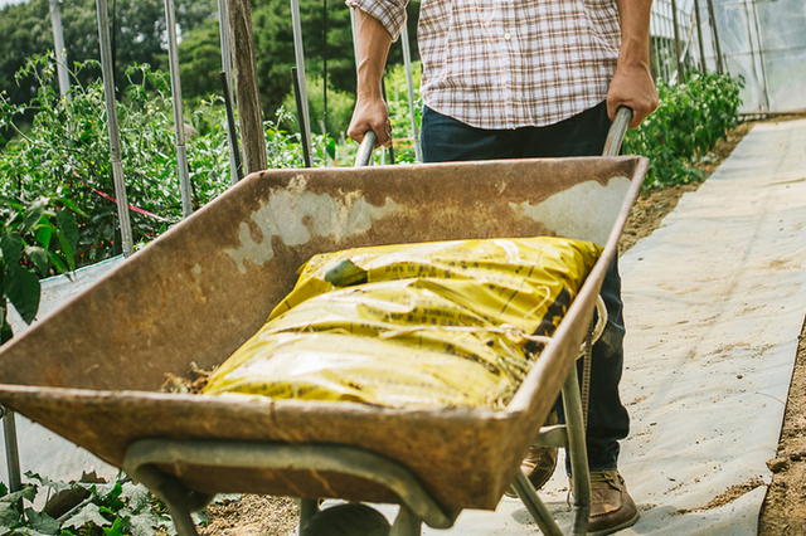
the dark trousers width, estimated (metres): 0.42
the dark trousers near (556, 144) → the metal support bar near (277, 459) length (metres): 1.09
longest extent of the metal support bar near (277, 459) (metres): 0.41
